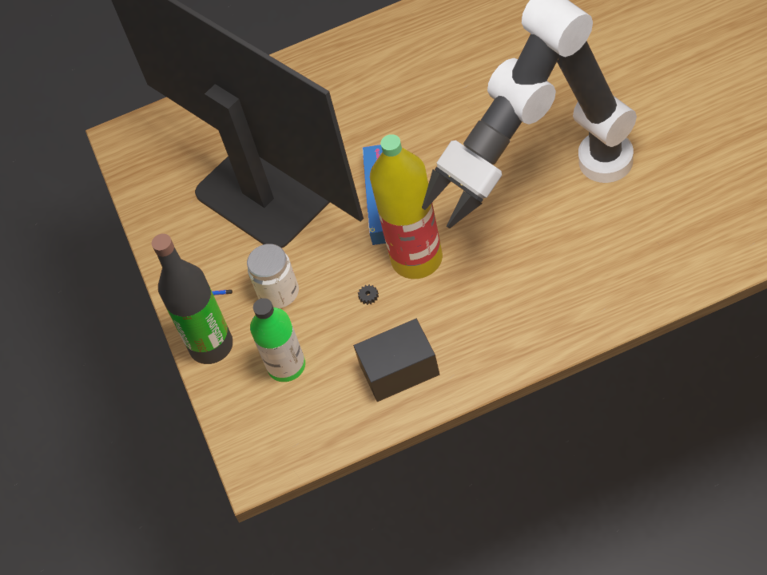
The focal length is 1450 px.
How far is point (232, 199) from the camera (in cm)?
254.9
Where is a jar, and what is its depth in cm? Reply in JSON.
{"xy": [272, 275], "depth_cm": 234.0}
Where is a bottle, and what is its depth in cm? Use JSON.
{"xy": [405, 211], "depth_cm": 225.3}
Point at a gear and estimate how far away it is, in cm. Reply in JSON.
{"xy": [371, 294], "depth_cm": 239.7}
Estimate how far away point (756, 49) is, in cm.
257.3
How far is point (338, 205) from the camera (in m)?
2.35
